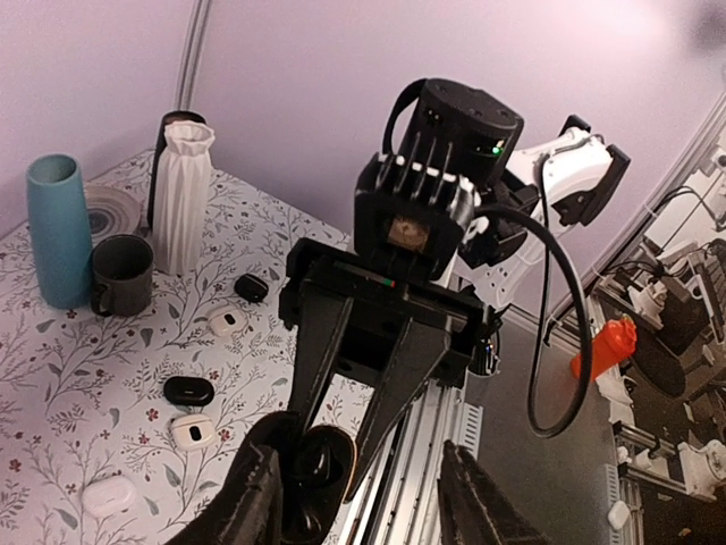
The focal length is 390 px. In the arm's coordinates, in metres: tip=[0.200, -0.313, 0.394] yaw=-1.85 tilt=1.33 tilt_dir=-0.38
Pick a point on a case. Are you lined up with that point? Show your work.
Case: at (309, 460)
Spot straight below the gripper: (319, 497)
Offset right in the image ≈ -0.006 m
Offset up in the image ≈ 0.012 m
Image right, in the arm's axes = (cos(yaw), sin(yaw)) = (cos(-1.85), sin(-1.85)) = (-0.276, -0.961)
Image up, in the arm's axes = (-sin(yaw), cos(yaw)) = (0.961, -0.276)
Move = offset right × image right + offset up × image up = -0.006 × (-0.276, -0.961) + 0.012 × (0.961, -0.276) = (0.013, 0.002) m
Goal = tip + move = (0.200, -0.313) + (0.013, 0.002) = (0.213, -0.311) m
Length of the move = √(0.013² + 0.002²) = 0.013 m
Lined up (within 0.02 m)? 0.013 < 0.02, so yes
